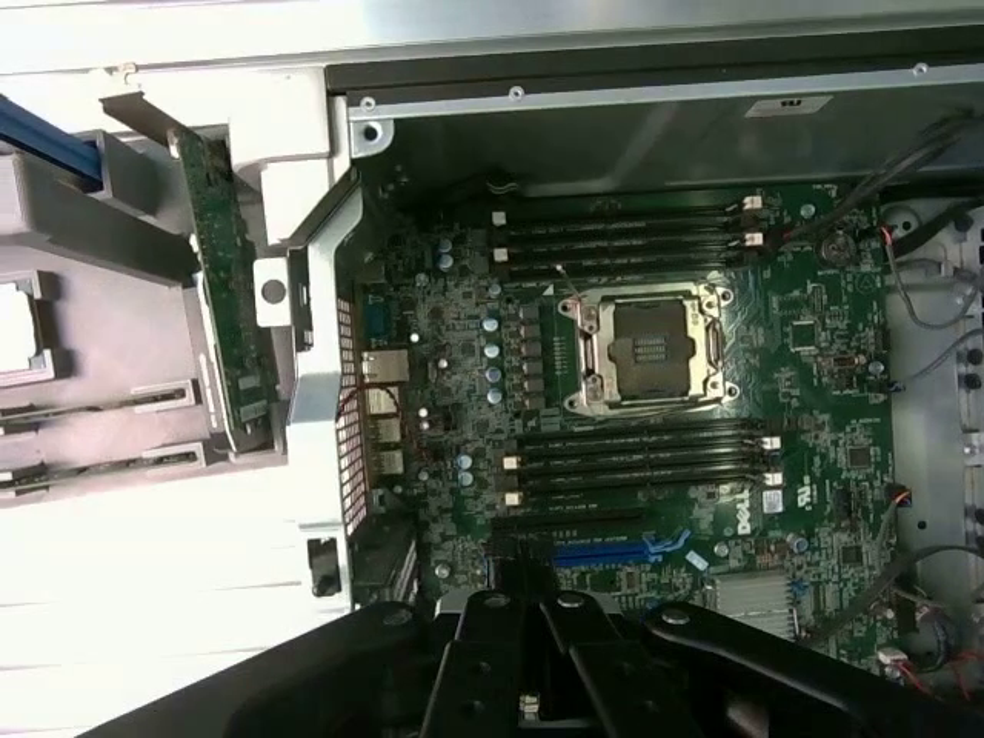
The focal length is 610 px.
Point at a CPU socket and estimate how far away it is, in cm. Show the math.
Pixel: (651, 339)
Edge pixels: (578, 354), (722, 344)
Apparent size = √((722 − 578)² + (354 − 344)²) = 144 px
True size ≈ 8.5 cm
Distance = focal length × true size ÷ apparent size = 610 × 8.5 ÷ 144 = 36.0 cm
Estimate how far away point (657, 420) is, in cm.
35.4
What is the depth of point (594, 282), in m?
0.353
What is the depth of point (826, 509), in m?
0.359
